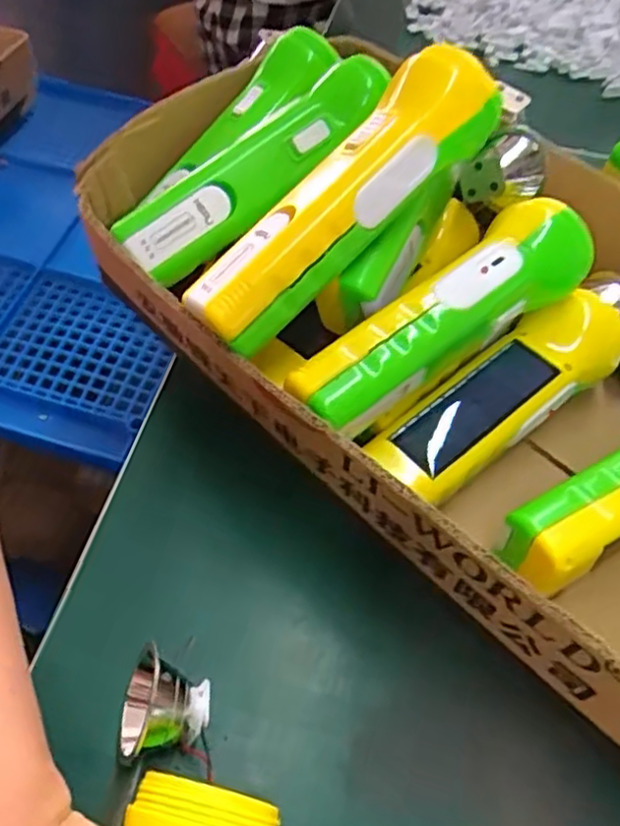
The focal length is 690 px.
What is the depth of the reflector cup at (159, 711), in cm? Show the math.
Edges: (153, 643), (153, 751)
Real span ~ 4.2 cm
Apparent span = 751 - 643 = 108 px
Distance = focal length * real span / apparent span = 690 * 4.2 / 108 = 26.8 cm
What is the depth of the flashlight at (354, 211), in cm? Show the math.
Edges: (480, 63), (220, 337)
Real span ~ 16.9 cm
Apparent span = sqrt((480 - 220)**2 + (337 - 63)**2) = 378 px
Distance = focal length * real span / apparent span = 690 * 16.9 / 378 = 30.8 cm
